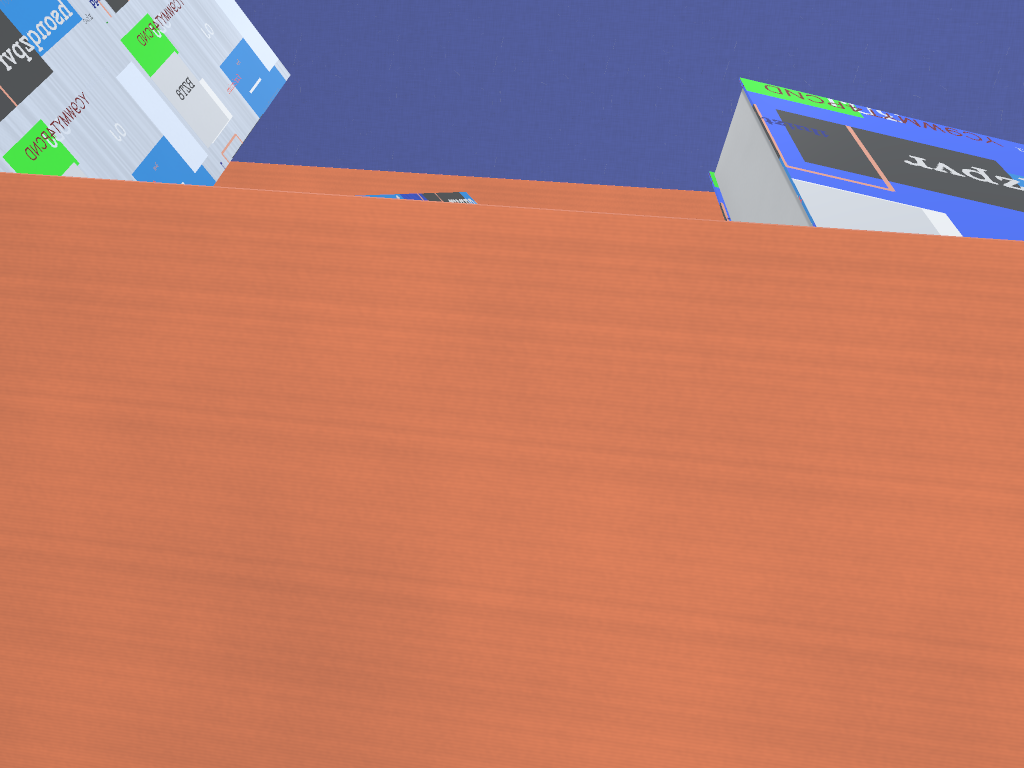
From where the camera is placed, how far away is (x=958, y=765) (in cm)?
15.9

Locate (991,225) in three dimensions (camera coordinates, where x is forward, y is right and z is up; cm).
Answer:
(33.3, 12.6, 4.2)

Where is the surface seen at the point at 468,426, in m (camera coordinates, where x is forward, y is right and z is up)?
(0.164, -0.006, -0.005)

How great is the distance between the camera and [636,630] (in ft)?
0.538

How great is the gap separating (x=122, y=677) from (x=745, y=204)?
250mm

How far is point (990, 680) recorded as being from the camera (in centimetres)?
15.7

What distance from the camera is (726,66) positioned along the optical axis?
123.37 inches

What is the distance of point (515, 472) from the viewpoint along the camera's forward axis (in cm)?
16.4

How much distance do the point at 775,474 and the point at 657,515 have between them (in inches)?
0.62

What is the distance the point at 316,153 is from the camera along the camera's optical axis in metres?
3.633

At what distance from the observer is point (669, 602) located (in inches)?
6.41

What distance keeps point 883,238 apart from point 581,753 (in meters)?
0.077

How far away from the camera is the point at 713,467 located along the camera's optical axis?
0.159m

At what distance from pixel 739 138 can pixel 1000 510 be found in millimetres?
261

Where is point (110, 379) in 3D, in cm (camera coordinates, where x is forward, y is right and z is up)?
(17.2, -5.4, 0.1)

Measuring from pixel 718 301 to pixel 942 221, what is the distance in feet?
0.633

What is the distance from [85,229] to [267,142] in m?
3.651

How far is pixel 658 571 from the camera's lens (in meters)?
0.162
